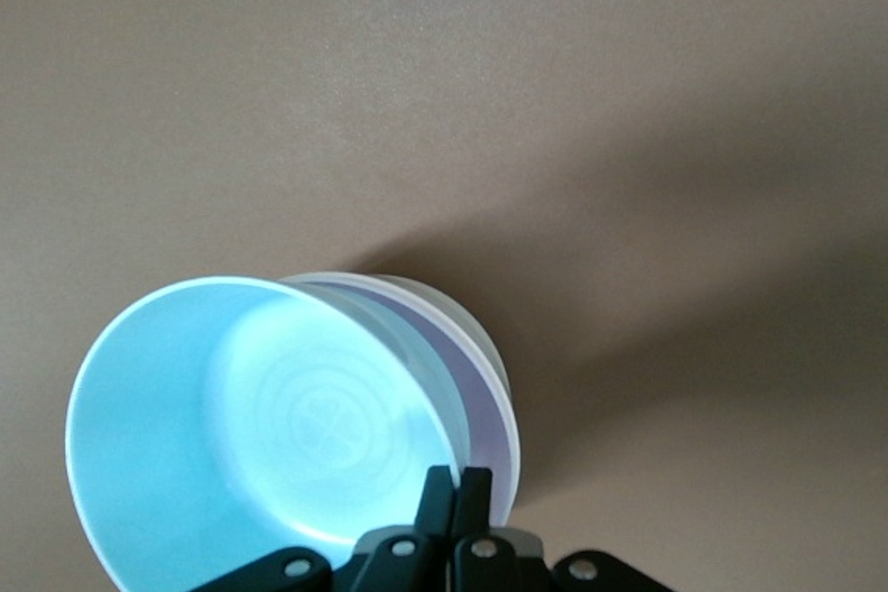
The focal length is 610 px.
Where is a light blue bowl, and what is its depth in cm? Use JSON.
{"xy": [254, 418], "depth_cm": 19.6}
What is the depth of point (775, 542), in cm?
24.1
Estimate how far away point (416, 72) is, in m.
0.214
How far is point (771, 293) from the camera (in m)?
0.215
